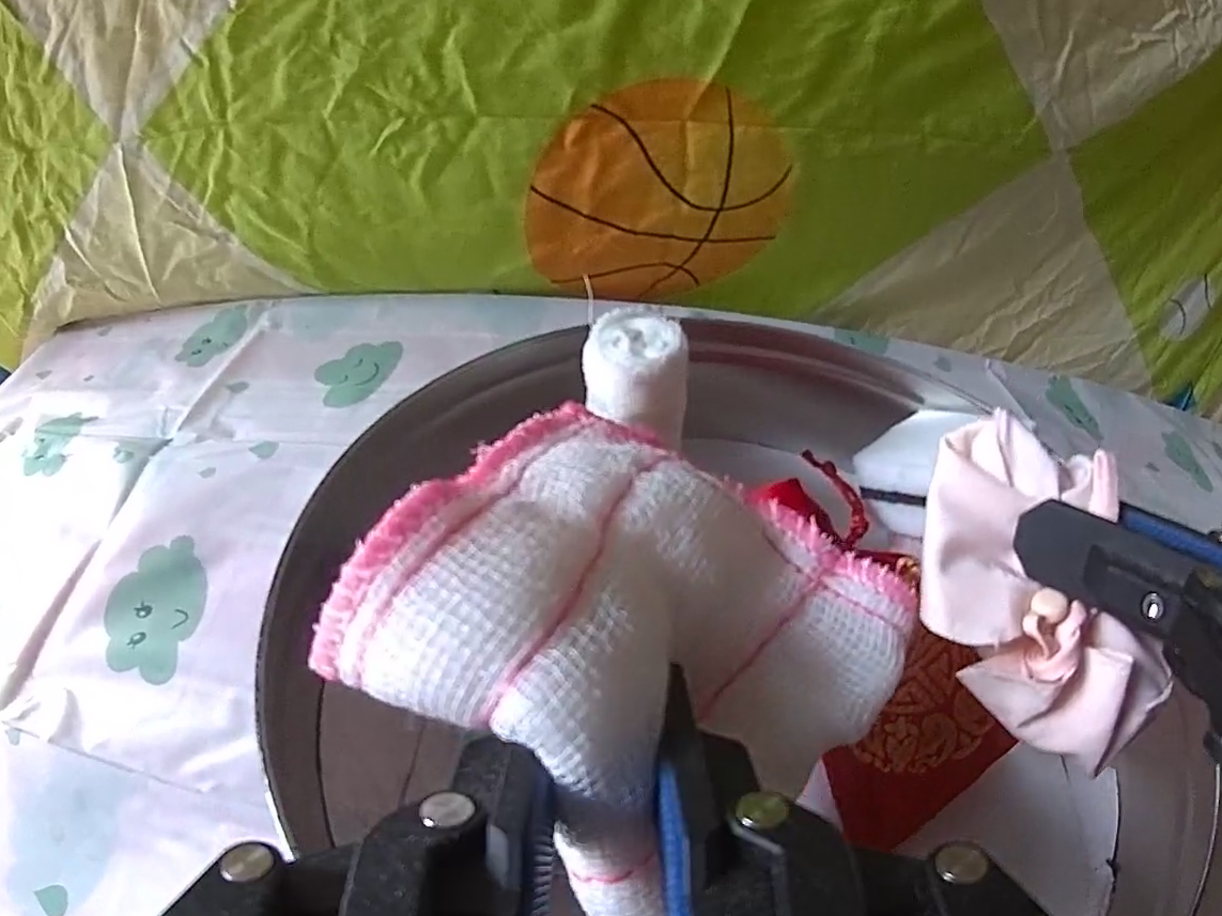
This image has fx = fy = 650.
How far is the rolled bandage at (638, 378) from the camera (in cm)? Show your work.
Physical size ≈ 3.1 cm
Edge pixels: (584, 376), (686, 380)
Size in pixels = √((686 - 584)² + (380 - 376)²) = 102 px
Distance = focal length × physical size / size in pixels = 650 × 3.1 / 102 = 19.8 cm
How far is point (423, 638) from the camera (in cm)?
9.1
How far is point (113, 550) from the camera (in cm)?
21.6
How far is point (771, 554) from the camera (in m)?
0.137
